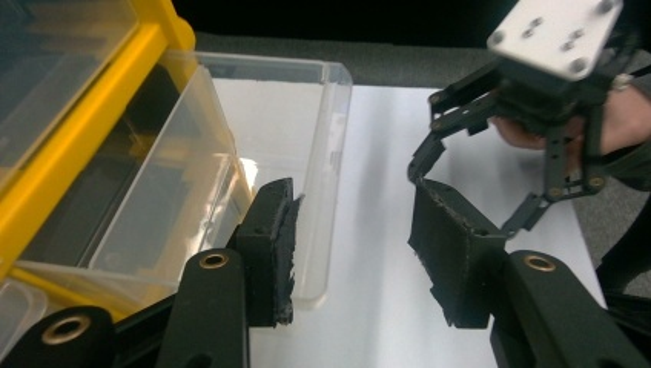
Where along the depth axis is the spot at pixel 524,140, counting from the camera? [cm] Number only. 26.0
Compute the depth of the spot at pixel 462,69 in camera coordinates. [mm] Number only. 1434
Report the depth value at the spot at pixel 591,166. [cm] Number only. 20.4
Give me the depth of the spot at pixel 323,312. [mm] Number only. 289
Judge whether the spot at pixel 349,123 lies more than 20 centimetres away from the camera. Yes
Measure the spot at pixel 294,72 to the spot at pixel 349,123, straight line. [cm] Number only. 23.3
